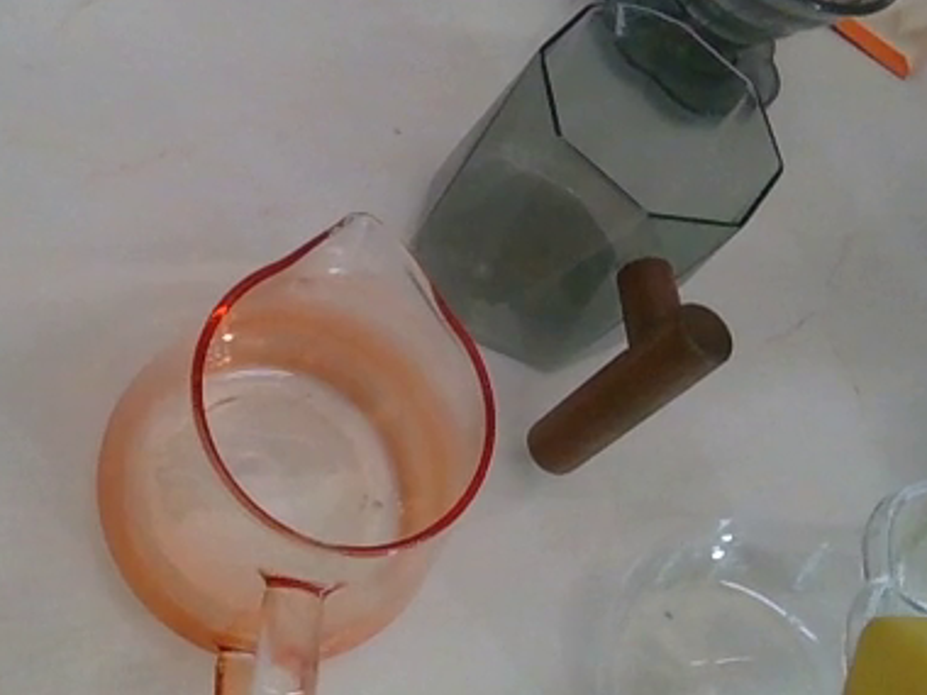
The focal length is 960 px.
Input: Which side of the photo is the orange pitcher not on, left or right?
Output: right
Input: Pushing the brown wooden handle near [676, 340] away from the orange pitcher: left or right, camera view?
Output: right
